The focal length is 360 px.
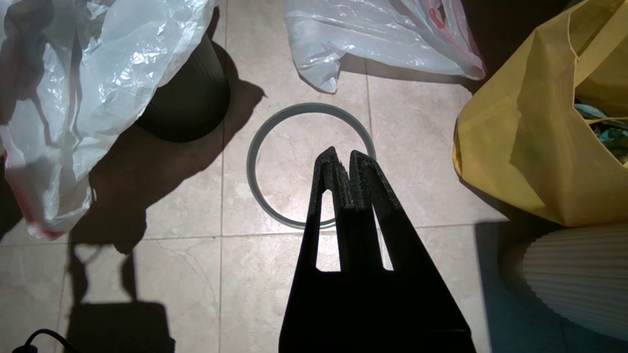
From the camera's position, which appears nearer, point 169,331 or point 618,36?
point 618,36

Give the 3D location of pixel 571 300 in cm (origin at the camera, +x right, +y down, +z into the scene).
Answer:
(32.8, 15.7, 43.6)

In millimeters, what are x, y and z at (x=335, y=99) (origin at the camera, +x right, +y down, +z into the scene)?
(45, -158, 719)

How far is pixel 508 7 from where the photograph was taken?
0.733m

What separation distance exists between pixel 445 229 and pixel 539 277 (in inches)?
6.86

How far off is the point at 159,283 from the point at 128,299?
0.063m

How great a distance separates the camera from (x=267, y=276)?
0.649 meters

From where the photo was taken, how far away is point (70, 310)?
0.656 m

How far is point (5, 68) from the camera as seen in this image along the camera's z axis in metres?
0.415

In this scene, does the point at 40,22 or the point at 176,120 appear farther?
the point at 176,120

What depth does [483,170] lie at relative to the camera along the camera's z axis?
606 mm

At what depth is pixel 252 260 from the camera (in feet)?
2.156

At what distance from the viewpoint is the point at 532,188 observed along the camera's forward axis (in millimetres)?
542

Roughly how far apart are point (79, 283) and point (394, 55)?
0.739 m

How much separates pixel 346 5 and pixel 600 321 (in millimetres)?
653

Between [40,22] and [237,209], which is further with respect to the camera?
[237,209]

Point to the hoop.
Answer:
[310,106]

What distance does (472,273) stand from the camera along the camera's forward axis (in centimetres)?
62.6
